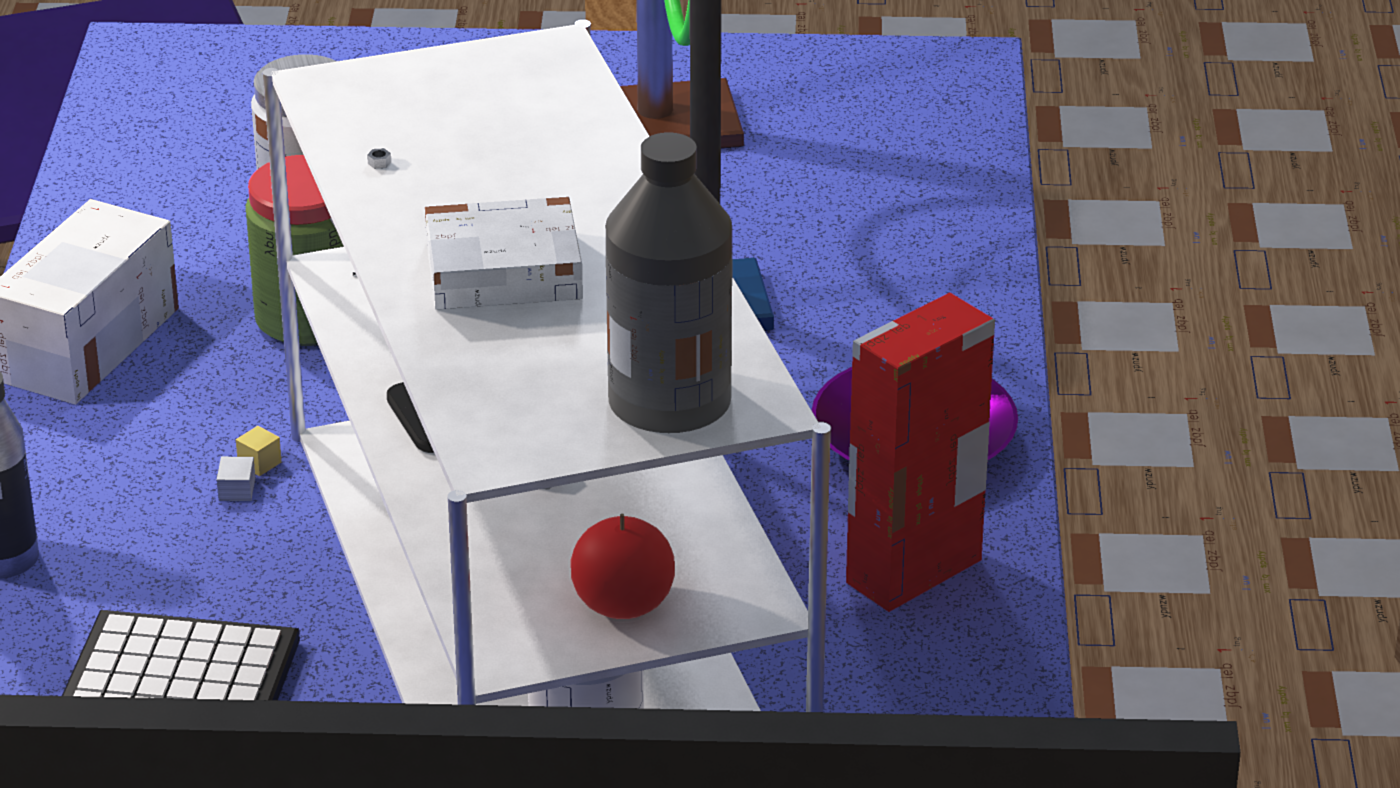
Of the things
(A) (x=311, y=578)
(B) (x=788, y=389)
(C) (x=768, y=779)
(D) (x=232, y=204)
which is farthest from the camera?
(D) (x=232, y=204)

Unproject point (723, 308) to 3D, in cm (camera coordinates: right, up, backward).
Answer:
(1.3, 4.7, -199.0)

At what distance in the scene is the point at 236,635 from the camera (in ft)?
7.56

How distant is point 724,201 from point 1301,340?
166.6cm

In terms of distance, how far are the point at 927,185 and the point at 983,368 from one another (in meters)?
0.50

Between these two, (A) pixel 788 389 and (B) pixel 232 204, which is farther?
(B) pixel 232 204

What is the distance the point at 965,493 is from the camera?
92.39 inches

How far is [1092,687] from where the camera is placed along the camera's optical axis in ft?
12.32

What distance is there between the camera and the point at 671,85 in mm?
2818

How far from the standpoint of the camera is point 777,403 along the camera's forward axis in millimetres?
2041

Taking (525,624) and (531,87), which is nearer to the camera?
(525,624)

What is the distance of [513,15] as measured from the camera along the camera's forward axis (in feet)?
16.09

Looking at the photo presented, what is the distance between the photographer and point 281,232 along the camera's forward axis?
240.5 cm

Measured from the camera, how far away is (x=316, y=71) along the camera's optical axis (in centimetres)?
234.2

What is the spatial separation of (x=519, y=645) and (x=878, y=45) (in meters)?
0.99

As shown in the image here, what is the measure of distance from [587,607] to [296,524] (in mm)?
371

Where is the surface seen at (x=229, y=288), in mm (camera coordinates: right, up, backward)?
(-342, 77, -2658)
